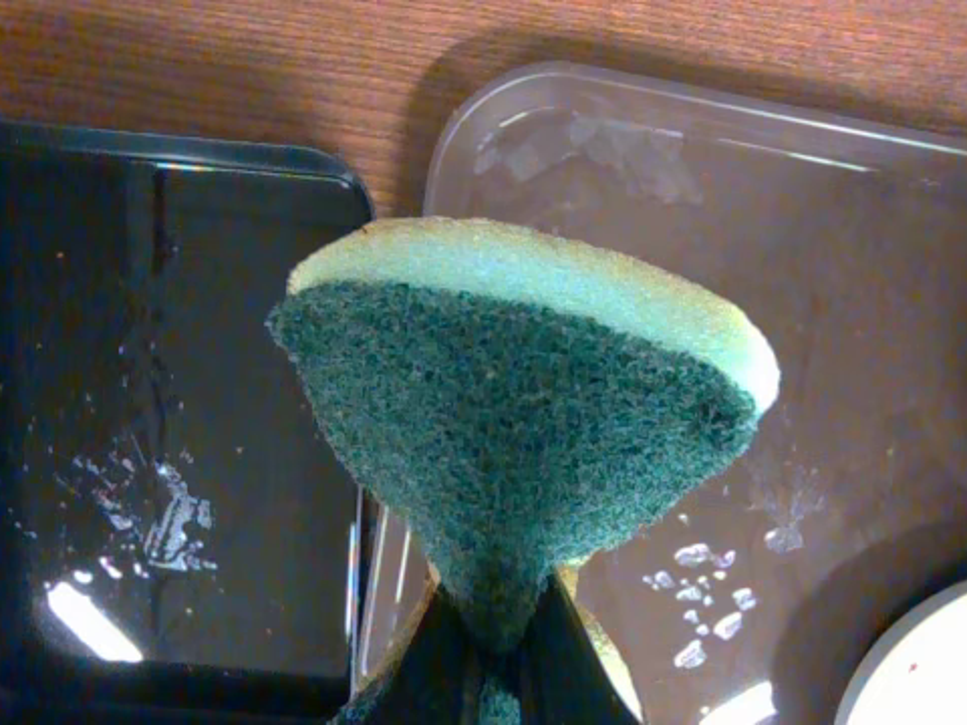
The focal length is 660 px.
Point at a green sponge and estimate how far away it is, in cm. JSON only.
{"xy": [542, 383], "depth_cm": 6.9}
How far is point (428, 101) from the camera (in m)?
0.254
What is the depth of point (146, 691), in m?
0.306
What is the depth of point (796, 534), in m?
0.295
